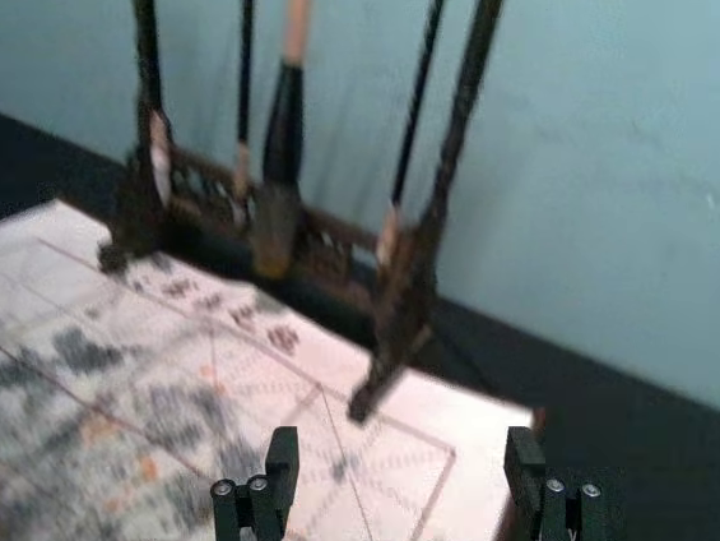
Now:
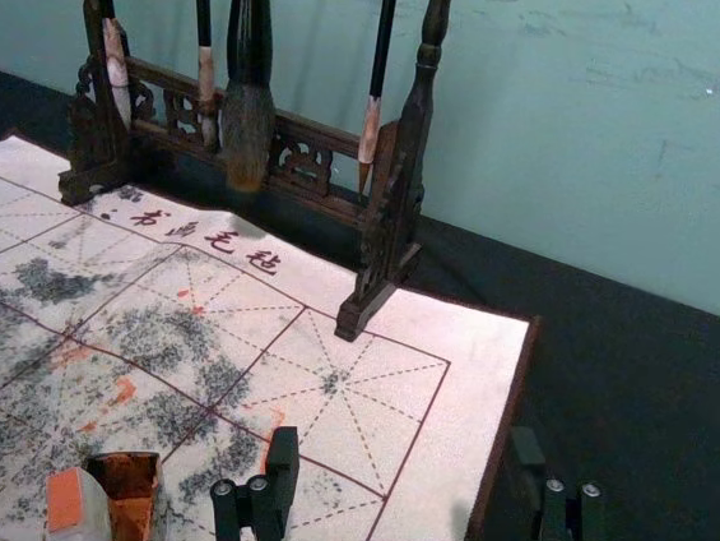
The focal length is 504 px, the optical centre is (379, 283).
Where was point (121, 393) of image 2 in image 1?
[143, 472]
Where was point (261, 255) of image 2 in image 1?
[281, 333]
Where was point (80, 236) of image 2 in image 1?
[113, 306]
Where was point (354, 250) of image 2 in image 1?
[370, 334]
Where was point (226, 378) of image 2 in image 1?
[241, 460]
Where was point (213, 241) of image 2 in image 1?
[237, 317]
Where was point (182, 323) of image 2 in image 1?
[204, 401]
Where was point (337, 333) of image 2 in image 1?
[348, 416]
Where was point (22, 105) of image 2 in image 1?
[68, 170]
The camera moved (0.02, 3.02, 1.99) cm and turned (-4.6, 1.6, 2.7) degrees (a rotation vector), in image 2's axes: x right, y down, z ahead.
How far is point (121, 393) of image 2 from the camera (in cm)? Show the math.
In image 1: (143, 472)
Lens distortion: small
Without the rotation = (143, 472) rotated by (4.6, -1.6, -2.7) degrees = (140, 440)
Disparity in y = 440 - 393 = 47 px
Pixels from centre = 440 - 283 = 157 px
Depth = (focal length · move down - pixels from centre · move ahead) / disparity = (504 · 3.02 - 157 · 1.99) / 47 = (1522.08 - 312.43) / 47 = 1209.65 / 47 = 25.7 cm
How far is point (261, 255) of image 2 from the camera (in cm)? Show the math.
In image 1: (281, 333)
Lens distortion: small
Without the rotation = (281, 333) rotated by (4.6, -1.6, -2.7) degrees = (268, 297)
Disparity in y = 297 - 255 = 42 px
Pixels from centre = 297 - 283 = 14 px
Depth = (focal length · move down - pixels from centre · move ahead) / disparity = (504 · 3.02 - 14 · 1.99) / 42 = (1522.08 - 27.86) / 42 = 1494.22 / 42 = 35.6 cm
